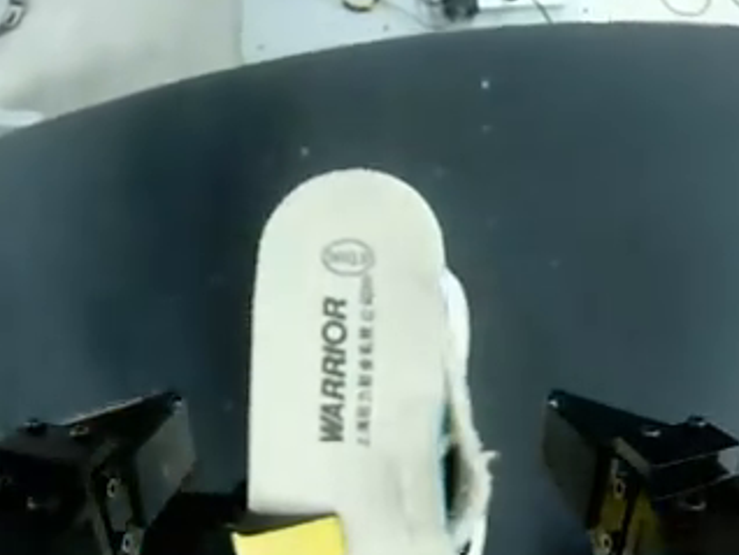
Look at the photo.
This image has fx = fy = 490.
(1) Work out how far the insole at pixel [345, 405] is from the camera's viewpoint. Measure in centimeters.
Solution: approximately 16.5 cm
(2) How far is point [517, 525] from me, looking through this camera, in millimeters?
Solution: approximately 326 mm
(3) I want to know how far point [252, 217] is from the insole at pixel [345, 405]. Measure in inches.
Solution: approximately 7.8 in
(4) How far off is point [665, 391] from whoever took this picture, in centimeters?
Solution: approximately 28.5 cm
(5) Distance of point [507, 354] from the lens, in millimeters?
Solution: approximately 306 mm
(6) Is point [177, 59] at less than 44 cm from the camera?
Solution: no
